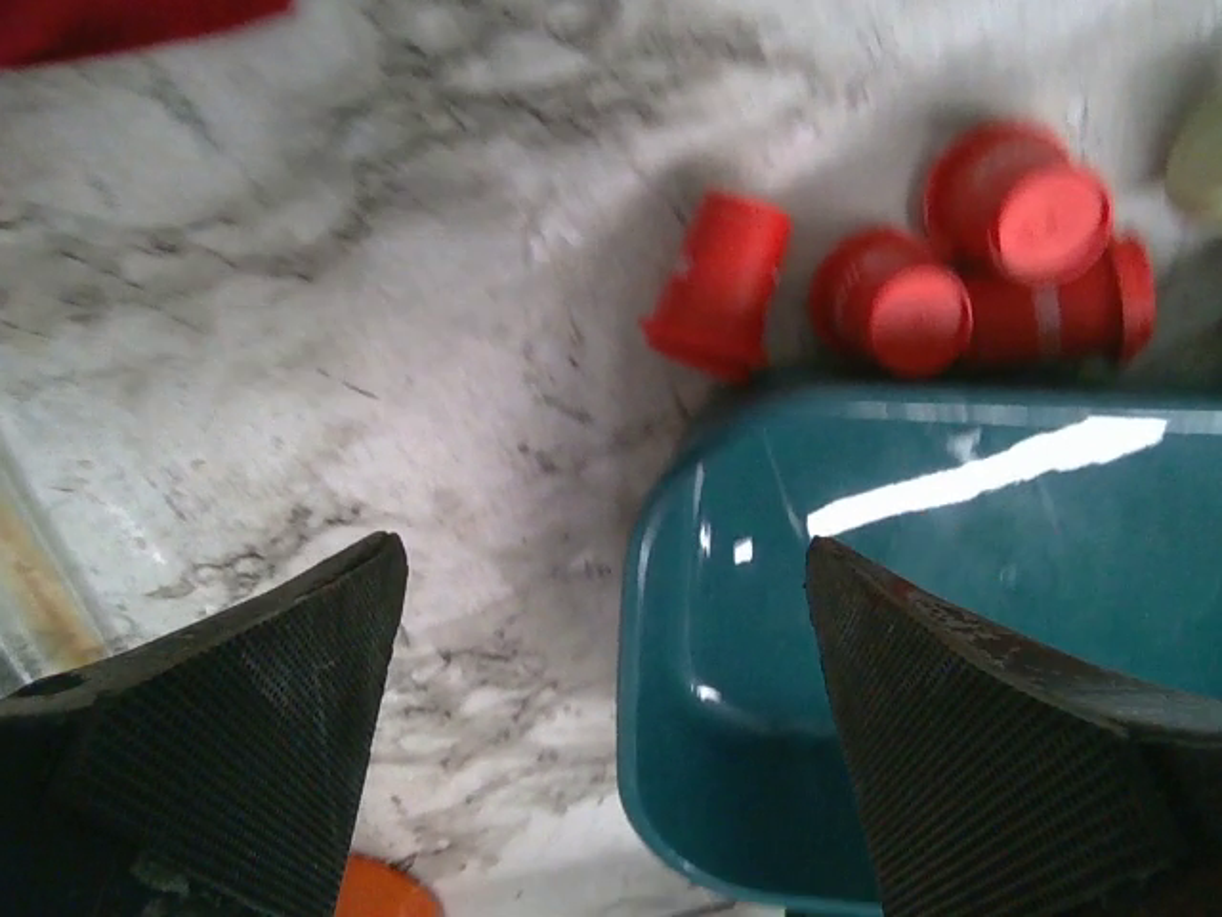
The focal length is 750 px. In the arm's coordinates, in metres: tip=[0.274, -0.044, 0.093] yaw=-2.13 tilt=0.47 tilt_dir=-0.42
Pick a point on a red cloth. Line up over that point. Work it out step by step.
Red cloth: at (69, 37)
Where the gripper would land: (611, 401)
Gap right in the picture ≈ -0.140 m
Gap up in the picture ≈ 0.100 m
Picture right, in the arm's axes = (cos(yaw), sin(yaw)) = (cos(-2.13), sin(-2.13)) = (-0.531, -0.848)
Picture up, in the arm's axes = (-sin(yaw), cos(yaw)) = (0.848, -0.531)
Move = gap right · picture right + gap up · picture up = -0.140 · (-0.531, -0.848) + 0.100 · (0.848, -0.531) = (0.159, 0.066) m
New position = tip + move = (0.274, -0.044) + (0.159, 0.066) = (0.433, 0.022) m
Distance to move = √(0.159² + 0.066²) = 0.172 m
Lined up before the move (within 0.02 m)? 0.172 ≥ 0.02, so no
